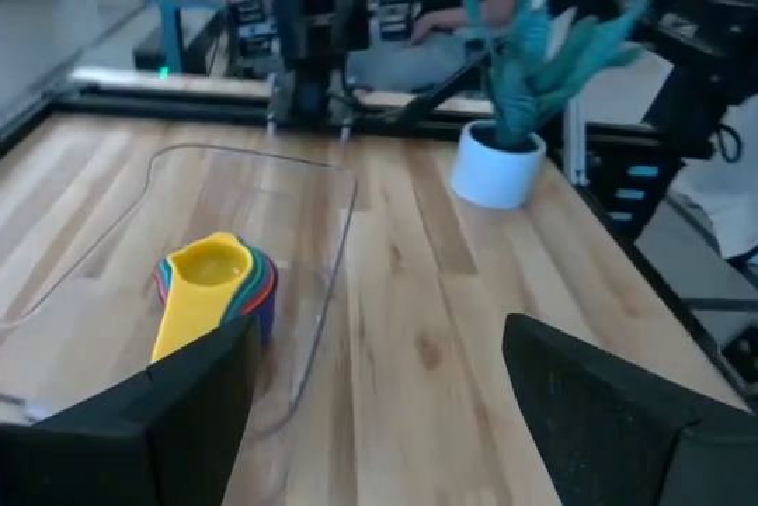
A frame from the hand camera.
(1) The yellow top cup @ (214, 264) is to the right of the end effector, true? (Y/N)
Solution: N.
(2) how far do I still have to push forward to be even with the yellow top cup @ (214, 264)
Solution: That'd be 21.3 centimetres.
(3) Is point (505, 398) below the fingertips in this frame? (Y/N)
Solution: Y.
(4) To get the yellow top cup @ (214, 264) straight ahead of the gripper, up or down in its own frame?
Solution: Go down.
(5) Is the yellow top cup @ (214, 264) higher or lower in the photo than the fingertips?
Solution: The yellow top cup @ (214, 264) is higher in the photo.
